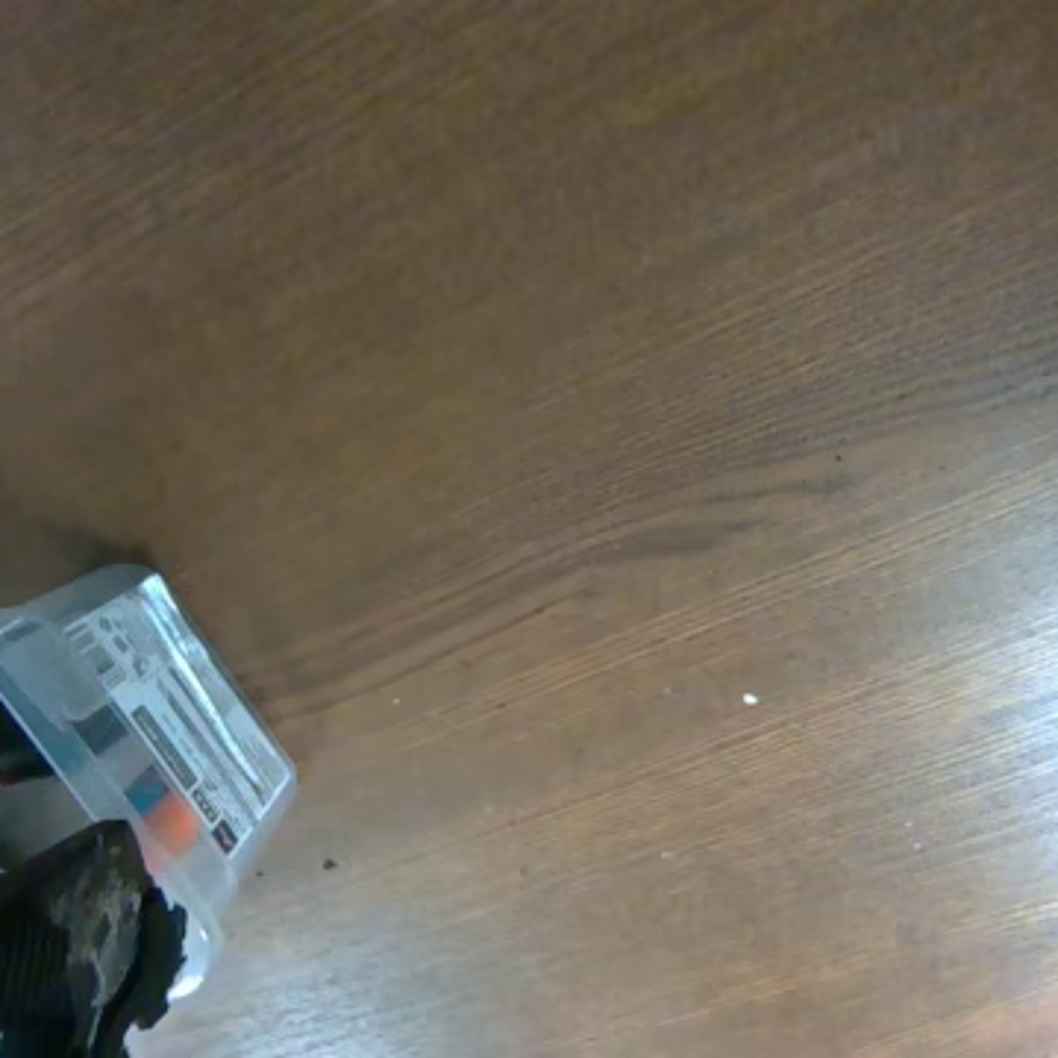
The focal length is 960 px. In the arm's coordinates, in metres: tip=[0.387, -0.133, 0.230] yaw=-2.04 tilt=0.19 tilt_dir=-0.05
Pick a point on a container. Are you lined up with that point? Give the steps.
Container: at (95, 662)
Spot straight below the gripper: (666, 455)
Offset right in the picture ≈ -0.171 m
Offset up in the picture ≈ -0.056 m
Picture right, in the arm's axes = (cos(yaw), sin(yaw)) = (cos(-2.04), sin(-2.04)) = (-0.452, -0.892)
Picture up, in the arm's axes = (-sin(yaw), cos(yaw)) = (0.892, -0.452)
Move = offset right * picture right + offset up * picture up = -0.171 * (-0.452, -0.892) + (-0.056) * (0.892, -0.452) = (0.027, 0.178) m
New position = tip + move = (0.387, -0.133) + (0.027, 0.178) = (0.414, 0.045) m
Distance to move = sqrt(0.027^2 + 0.178^2) = 0.180 m
Lined up (within 0.02 m)? 0.180 >= 0.02, so no
